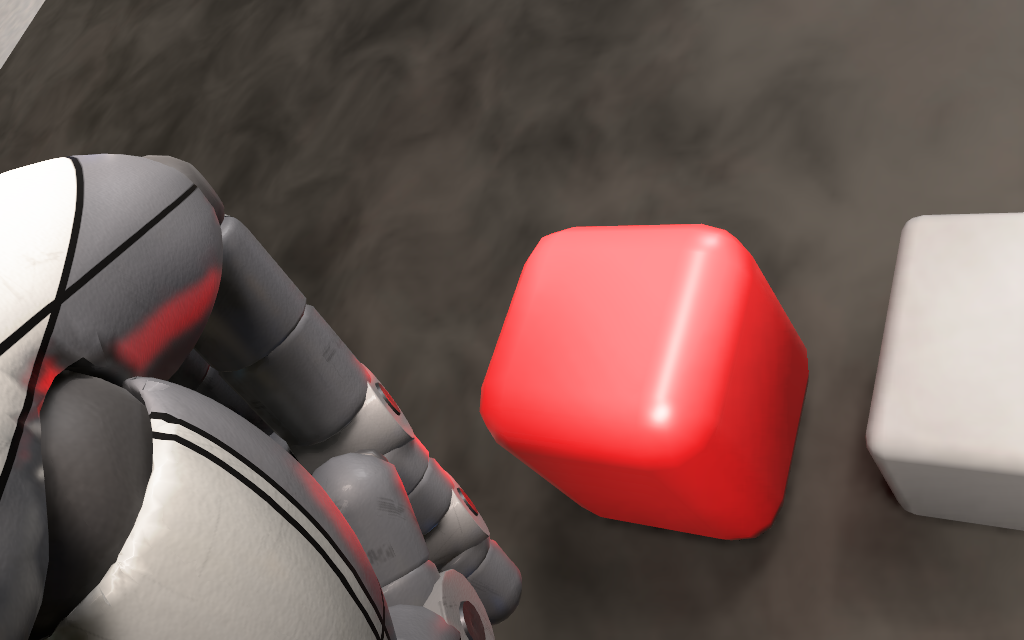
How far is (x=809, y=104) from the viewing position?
376 mm

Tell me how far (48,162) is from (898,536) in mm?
253

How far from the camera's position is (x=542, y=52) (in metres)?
0.48

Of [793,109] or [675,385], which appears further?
[793,109]

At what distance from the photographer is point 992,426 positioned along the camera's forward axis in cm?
22.8

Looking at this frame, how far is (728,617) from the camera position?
0.960ft

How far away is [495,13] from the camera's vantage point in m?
0.52

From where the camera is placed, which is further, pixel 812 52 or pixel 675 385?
pixel 812 52

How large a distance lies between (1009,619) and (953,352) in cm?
7.7

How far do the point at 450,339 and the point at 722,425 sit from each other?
188 millimetres

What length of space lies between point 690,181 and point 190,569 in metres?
0.33

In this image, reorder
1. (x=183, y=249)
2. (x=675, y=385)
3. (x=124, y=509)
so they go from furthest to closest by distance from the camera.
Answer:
1. (x=675, y=385)
2. (x=183, y=249)
3. (x=124, y=509)

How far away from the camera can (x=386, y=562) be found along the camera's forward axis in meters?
0.14

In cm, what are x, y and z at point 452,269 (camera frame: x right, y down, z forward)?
(-2.8, -2.3, 43.4)

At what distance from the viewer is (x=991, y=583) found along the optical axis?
0.855ft

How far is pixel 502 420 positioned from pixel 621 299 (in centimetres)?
4.8

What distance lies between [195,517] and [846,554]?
0.808ft

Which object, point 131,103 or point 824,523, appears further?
point 131,103

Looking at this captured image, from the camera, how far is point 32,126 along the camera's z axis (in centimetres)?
77.8

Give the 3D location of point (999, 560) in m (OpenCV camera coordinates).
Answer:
(0.137, 0.068, 0.262)

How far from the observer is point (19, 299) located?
8.2 cm

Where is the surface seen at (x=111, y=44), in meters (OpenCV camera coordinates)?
(-0.334, -0.230, 0.778)

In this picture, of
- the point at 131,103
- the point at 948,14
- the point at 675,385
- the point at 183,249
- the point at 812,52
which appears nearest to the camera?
the point at 183,249
